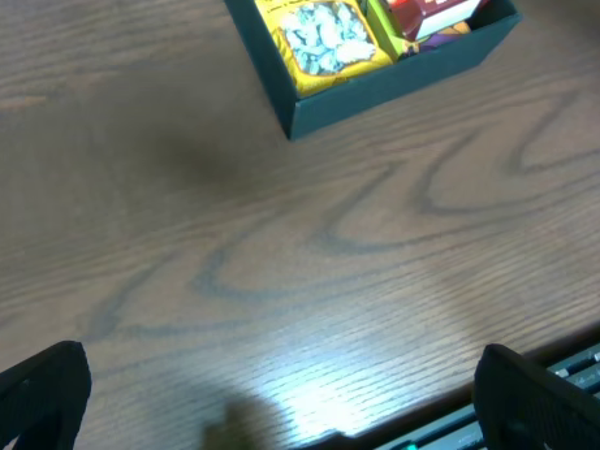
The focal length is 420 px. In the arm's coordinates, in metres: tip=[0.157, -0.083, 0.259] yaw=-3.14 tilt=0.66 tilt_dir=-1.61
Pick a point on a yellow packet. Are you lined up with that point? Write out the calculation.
Yellow packet: pixel (324, 39)
Where the gripper would land if lowered vertically: (264, 319)
Gap right in the image ≈ 0.047 m
Gap up in the image ≈ 0.241 m
Image right, in the arm's axes = (cos(yaw), sin(yaw)) = (cos(-3.14), sin(-3.14)) = (-1.000, -0.002)
Image up, in the arm's axes = (-sin(yaw), cos(yaw)) = (0.002, -1.000)
Move = gap right × image right + gap up × image up = 0.047 × (-1.000, -0.002) + 0.241 × (0.002, -1.000) = (-0.047, -0.241) m
Target = tip + move = (0.157, -0.083) + (-0.047, -0.241) = (0.110, -0.324) m
Length of the move = √((-0.047)² + (-0.241)²) = 0.246 m
Lined up (within 0.02 m)? 0.246 ≥ 0.02, so no
